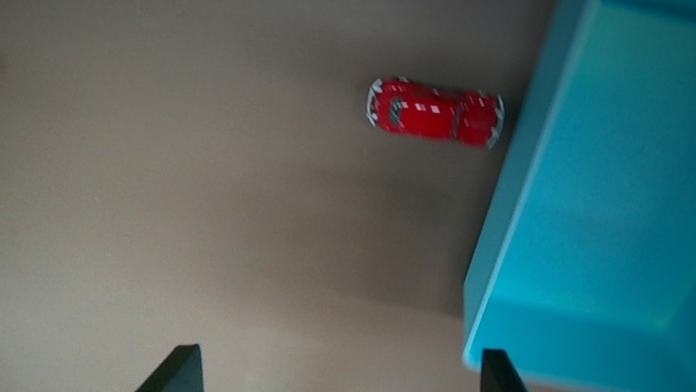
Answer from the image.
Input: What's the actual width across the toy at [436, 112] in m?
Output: 0.045
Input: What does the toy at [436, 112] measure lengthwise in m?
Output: 0.118
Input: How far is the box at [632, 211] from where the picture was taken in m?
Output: 0.451
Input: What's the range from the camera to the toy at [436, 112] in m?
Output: 0.393
